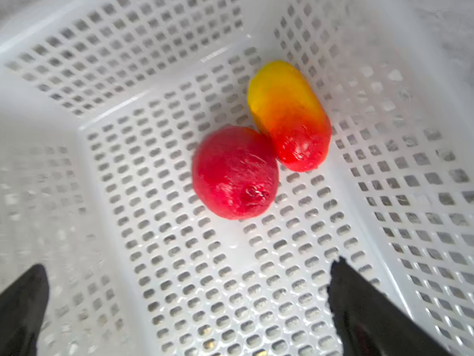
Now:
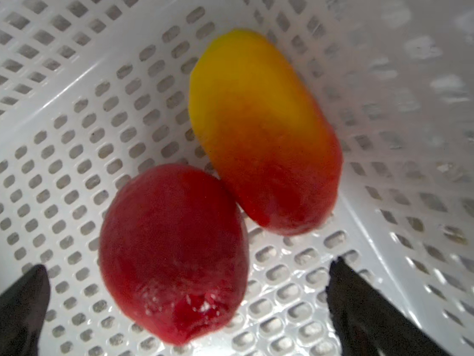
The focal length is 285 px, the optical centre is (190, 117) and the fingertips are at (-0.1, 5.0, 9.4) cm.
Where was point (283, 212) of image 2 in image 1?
[300, 154]
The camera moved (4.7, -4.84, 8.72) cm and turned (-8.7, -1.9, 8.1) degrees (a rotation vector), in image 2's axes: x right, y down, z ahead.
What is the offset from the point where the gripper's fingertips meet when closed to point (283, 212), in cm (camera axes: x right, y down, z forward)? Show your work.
Match in image 1: (300, 154)
Lens distortion: small
Corrected for the turn = (300, 154) rotated by (8.7, 1.9, -8.1) degrees = (312, 94)
Shift in y = 94 − 212 = -118 px
Pixels from centre = 94 − 117 = -23 px
Depth = (focal length × move down − pixels from centre × move ahead) ÷ shift = (285 × (-4.84) − (-23) × 8.72) ÷ (-118) = (-1379.4 − (-200.56)) ÷ (-118) = -1178.84 ÷ (-118) = 10.0 cm
Right of the camera ≈ 3.3 cm
Down from the camera ≈ 3.1 cm
Offset = (right, down, depth) − fingertips = (3.3, 3.1, 10.0) − (-0.1, 5.0, 9.4) = (3.4, -1.9, 0.6) cm
Would closing now pinch that exact spot? maybe
